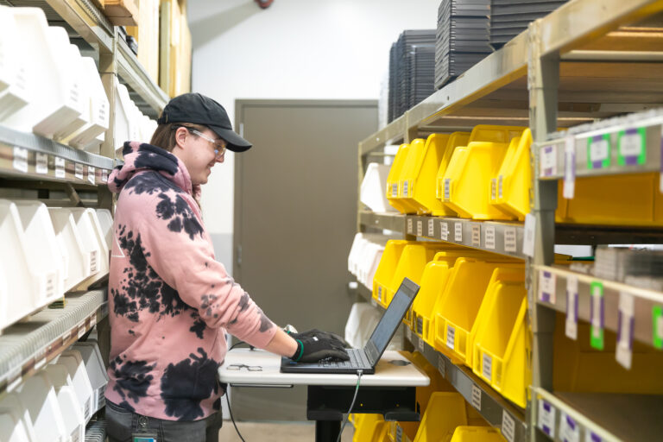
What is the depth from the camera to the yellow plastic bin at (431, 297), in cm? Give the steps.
Opposite edges: (465, 250), (415, 334)
Real size across the view ≈ 39.1 cm
Size in the image = √((465 − 415)² + (334 − 250)²) = 98 px
Focal length ≈ 620 px
Distance = focal length × real size ÷ size in the image = 620 × 39.1 ÷ 98 = 247.4 cm
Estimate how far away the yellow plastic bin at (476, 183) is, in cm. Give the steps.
Opposite edges: (477, 141), (477, 220)
Real size across the view ≈ 26.0 cm
Size in the image = 220 − 141 = 79 px
Distance = focal length × real size ÷ size in the image = 620 × 26.0 ÷ 79 = 204.1 cm
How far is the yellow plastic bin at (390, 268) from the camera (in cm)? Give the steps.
Opposite edges: (403, 239), (376, 302)
Real size across the view ≈ 35.0 cm
Size in the image = √((403 − 376)² + (302 − 239)²) = 69 px
Distance = focal length × real size ÷ size in the image = 620 × 35.0 ÷ 69 = 314.5 cm
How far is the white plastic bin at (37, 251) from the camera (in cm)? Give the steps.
Opposite edges: (32, 201), (53, 301)
Real size across the view ≈ 26.9 cm
Size in the image = √((53 − 32)² + (301 − 201)²) = 102 px
Distance = focal length × real size ÷ size in the image = 620 × 26.9 ÷ 102 = 163.5 cm
